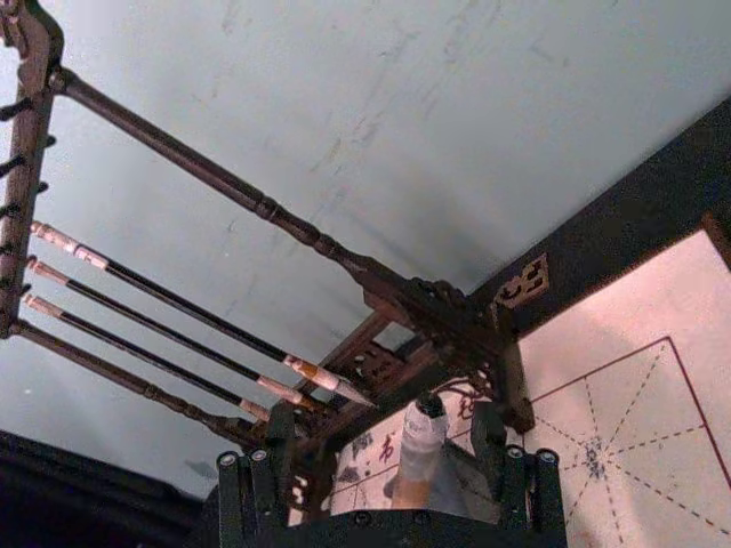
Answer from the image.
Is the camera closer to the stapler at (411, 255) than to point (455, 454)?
I can't see the stapler here.
